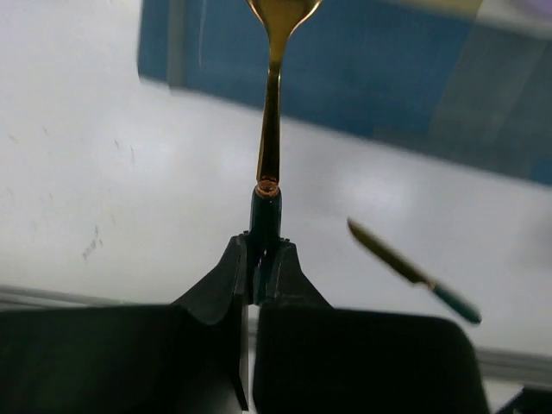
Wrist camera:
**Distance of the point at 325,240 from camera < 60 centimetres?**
Yes.

